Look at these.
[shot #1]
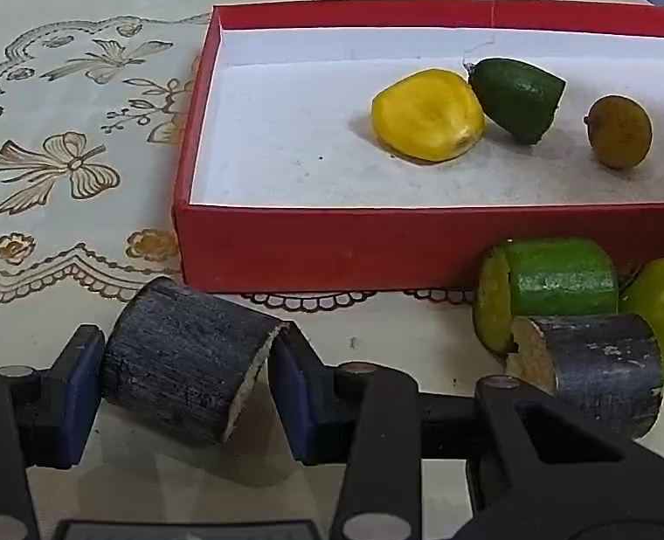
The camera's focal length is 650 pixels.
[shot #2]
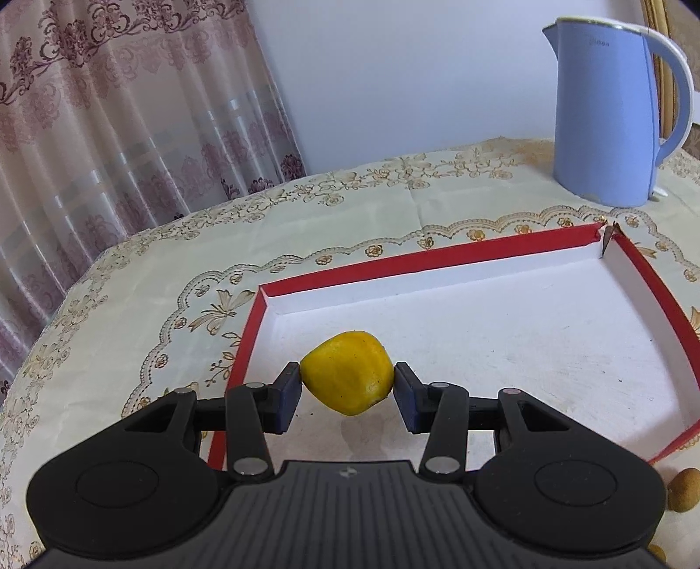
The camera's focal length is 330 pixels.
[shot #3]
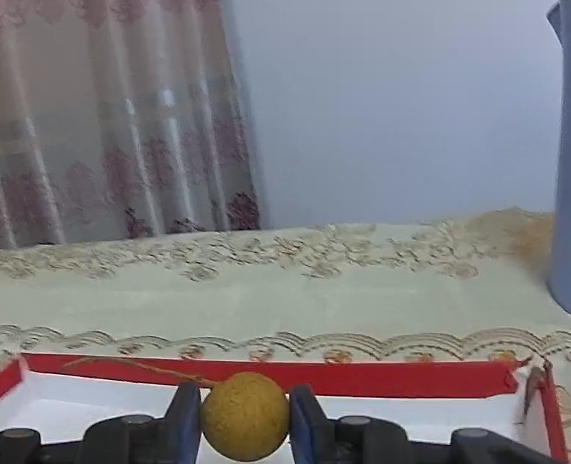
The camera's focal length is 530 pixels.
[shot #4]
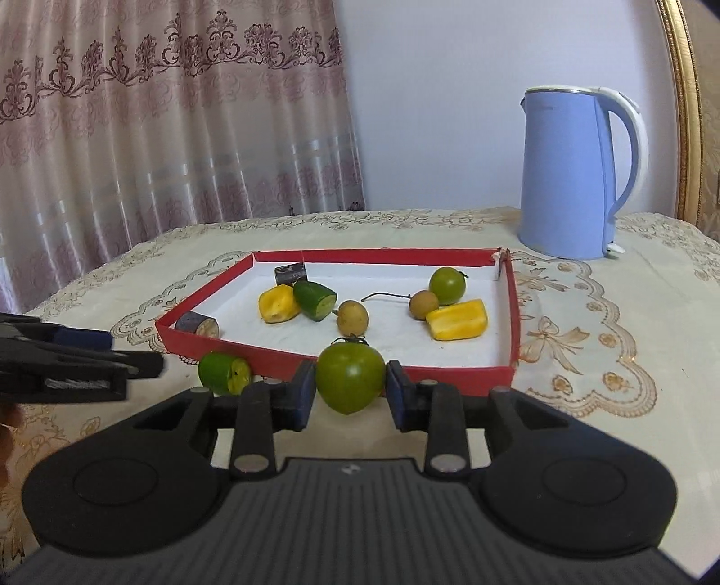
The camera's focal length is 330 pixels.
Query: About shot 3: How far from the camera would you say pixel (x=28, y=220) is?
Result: About 1035 mm from the camera.
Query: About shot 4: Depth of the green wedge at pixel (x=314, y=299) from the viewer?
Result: 307 mm or so.
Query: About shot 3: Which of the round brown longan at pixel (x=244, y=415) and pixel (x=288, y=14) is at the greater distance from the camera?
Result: It's pixel (x=288, y=14).
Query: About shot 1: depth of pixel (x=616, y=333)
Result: Pixel (x=616, y=333) sits about 155 mm away.
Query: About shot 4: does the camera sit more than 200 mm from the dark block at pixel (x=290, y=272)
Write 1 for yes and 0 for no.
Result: 1
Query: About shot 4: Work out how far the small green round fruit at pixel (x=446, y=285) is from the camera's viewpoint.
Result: Close to 301 mm.
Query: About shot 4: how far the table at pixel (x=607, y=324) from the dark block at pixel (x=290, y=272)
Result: 328 mm
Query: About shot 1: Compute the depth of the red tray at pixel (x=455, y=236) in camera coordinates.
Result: 193 mm or so.
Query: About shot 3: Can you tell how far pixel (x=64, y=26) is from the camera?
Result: It's about 1002 mm away.
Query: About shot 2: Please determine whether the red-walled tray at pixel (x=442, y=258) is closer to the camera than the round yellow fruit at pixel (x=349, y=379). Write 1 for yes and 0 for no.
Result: 0
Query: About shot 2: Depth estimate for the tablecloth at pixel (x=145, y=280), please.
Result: Estimated at 427 mm.
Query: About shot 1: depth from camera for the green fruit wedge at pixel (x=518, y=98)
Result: Roughly 259 mm.
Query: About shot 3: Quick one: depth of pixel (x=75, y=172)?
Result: Its depth is about 1067 mm.
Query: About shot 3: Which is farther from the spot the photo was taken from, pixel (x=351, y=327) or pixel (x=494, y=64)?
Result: Pixel (x=494, y=64) sits farther back.
